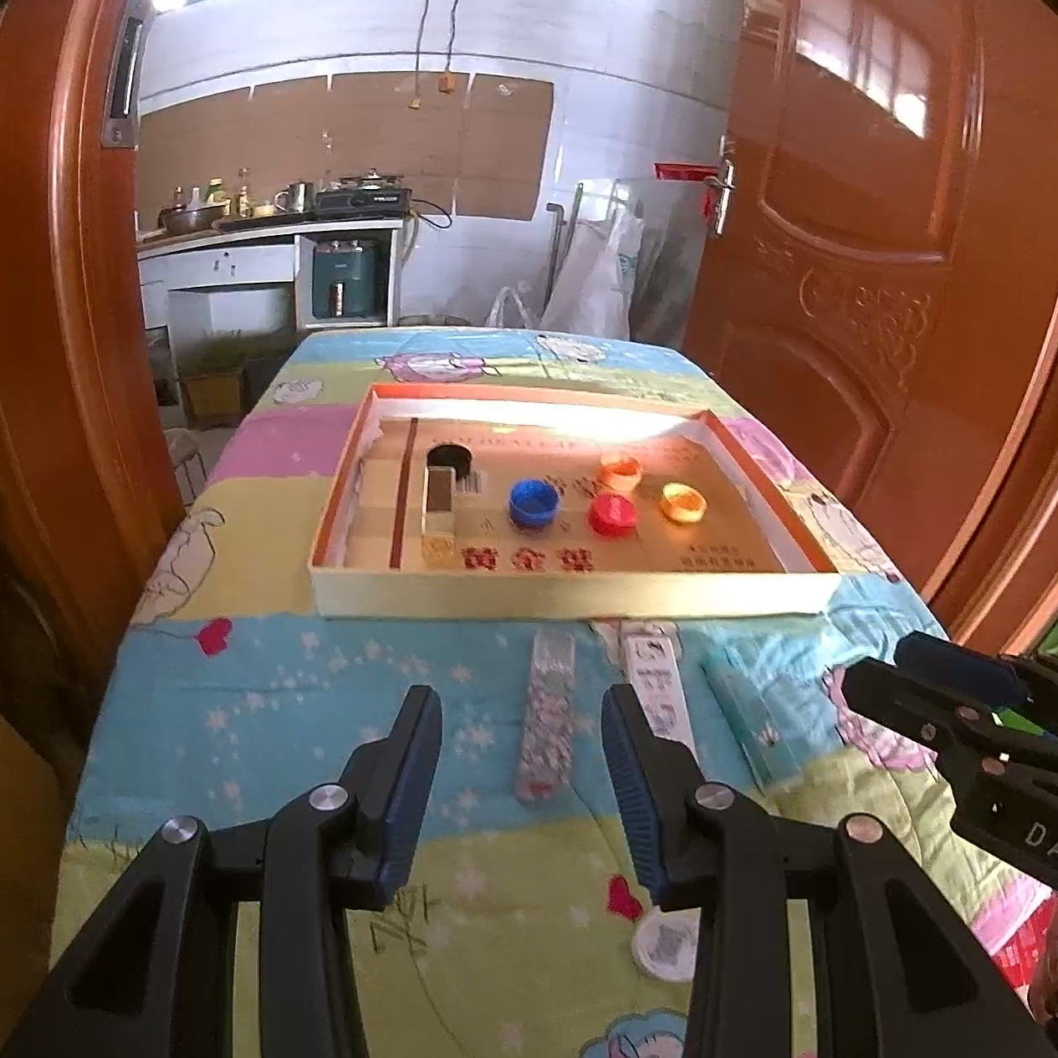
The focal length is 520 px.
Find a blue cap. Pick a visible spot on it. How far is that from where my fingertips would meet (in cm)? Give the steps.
Where the fingertips would meet: pixel (525, 700), depth ≈ 13.1 cm
Blue cap: pixel (532, 502), depth ≈ 31.4 cm
Ahead = object depth - fingertip depth = 31.4 - 13.1 = 18.3 cm
Right of the fingertips ≈ 0.4 cm
Down from the fingertips ≈ -7.4 cm
Straight-line distance = √(ahead² + right² + down²) = √(18.3² + 0.4² + (-7.4)²) = 19.7 cm
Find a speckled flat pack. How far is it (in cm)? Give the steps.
Position in the image: (546, 727)
Edges: (524, 714), (575, 719)
Apparent span = √((575 - 524)² + (719 - 714)²) = 51 px
Real span ≈ 2.1 cm
Depth = focal length × real span / apparent span = 520 × 2.1 / 51 = 21.4 cm
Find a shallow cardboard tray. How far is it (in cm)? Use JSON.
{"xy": [572, 603], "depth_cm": 25.5}
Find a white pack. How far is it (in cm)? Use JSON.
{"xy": [656, 677], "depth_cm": 23.1}
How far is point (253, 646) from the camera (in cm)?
22.3
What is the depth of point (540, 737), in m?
0.19
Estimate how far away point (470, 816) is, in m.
0.18
